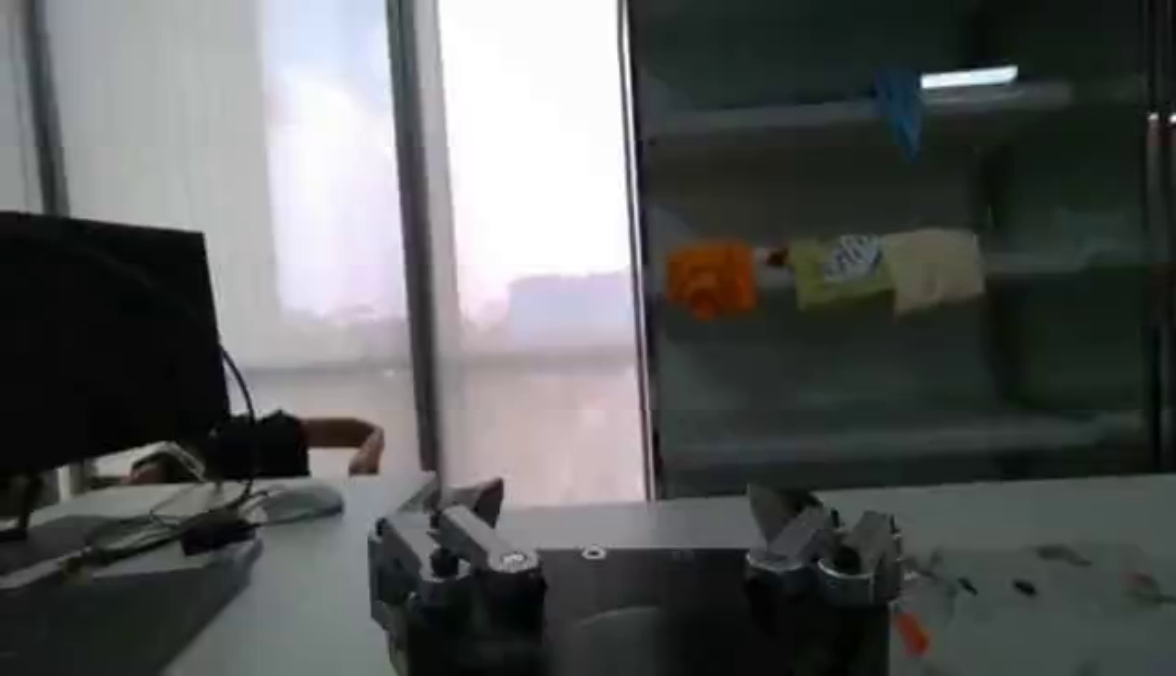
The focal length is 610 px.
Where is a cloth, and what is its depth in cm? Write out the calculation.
Pixel: (932, 259)
Edges: (890, 276), (979, 256)
Apparent span = sqrt((979 - 890)^2 + (276 - 256)^2) = 91 px
Real span ≈ 19.1 cm
Distance = focal length * real span / apparent span = 610 * 19.1 / 91 = 128.0 cm
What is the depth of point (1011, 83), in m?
1.42
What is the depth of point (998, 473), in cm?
157.5
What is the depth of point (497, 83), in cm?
188.0
